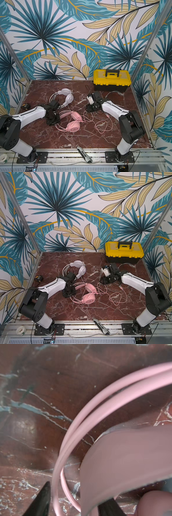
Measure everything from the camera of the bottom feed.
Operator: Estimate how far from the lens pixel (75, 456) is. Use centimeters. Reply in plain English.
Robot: In camera coordinates, pixel (75, 456) has a depth of 10.1cm.
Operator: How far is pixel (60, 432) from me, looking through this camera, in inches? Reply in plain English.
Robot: Along the camera's viewing axis, pixel (60, 432) is 3.4in out.
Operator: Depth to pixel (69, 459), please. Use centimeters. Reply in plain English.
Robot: The camera sees pixel (69, 459) at a depth of 10.1cm.
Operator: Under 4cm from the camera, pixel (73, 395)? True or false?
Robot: False
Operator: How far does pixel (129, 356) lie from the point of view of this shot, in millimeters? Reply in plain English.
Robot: From the lens, pixel (129, 356) is about 73mm away.
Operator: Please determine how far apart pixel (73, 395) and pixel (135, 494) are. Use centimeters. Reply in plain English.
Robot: The straight-line distance between pixel (73, 395) and pixel (135, 494) is 17.2cm.
